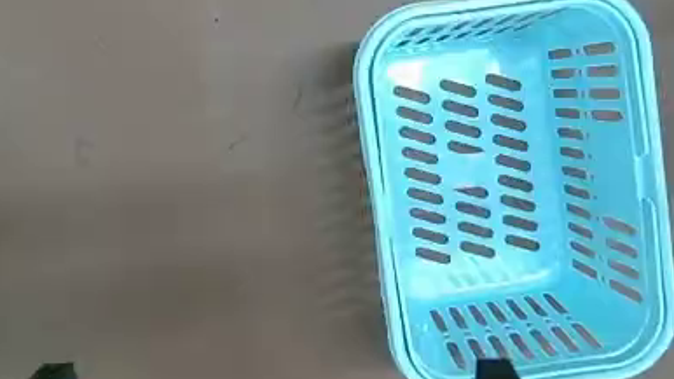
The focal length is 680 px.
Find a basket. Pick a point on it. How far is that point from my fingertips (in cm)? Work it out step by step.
Where the fingertips would meet: at (283, 365), depth ≈ 15.6 cm
Basket: at (510, 109), depth ≈ 59.5 cm
Forward = object depth − fingertip depth = 59.5 − 15.6 = 43.9 cm
Right of the fingertips ≈ 17.6 cm
Down from the fingertips ≈ -7.2 cm
Distance = √(forward² + right² + down²) = √(43.9² + 17.6² + (-7.2)²) = 47.8 cm
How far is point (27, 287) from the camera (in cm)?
59.7
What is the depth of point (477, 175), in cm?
59.9
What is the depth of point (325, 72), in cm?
59.3
